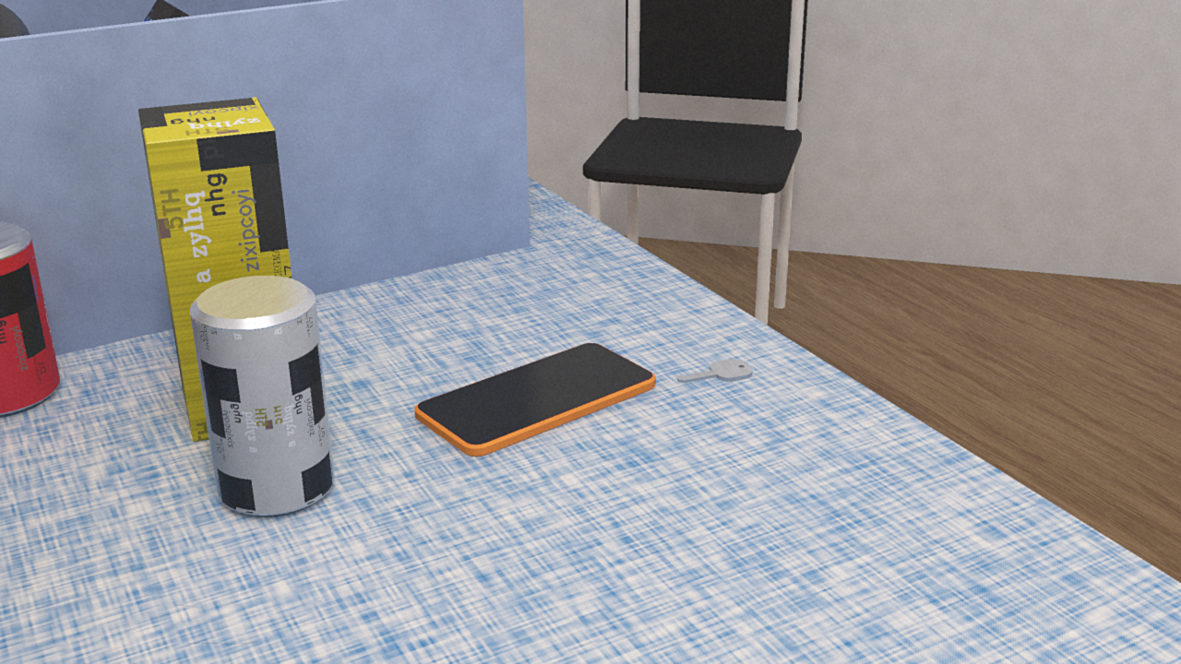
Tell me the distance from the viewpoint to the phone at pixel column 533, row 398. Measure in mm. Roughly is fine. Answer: ~834 millimeters
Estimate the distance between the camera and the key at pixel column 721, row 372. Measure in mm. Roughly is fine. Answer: ~878 millimeters
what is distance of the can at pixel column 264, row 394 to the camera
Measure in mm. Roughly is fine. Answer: ~691 millimeters
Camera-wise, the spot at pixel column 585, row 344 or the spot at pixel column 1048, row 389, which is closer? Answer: the spot at pixel column 585, row 344
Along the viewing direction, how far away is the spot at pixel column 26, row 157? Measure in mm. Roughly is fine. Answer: ~854 millimeters
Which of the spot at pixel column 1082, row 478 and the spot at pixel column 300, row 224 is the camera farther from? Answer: the spot at pixel column 1082, row 478
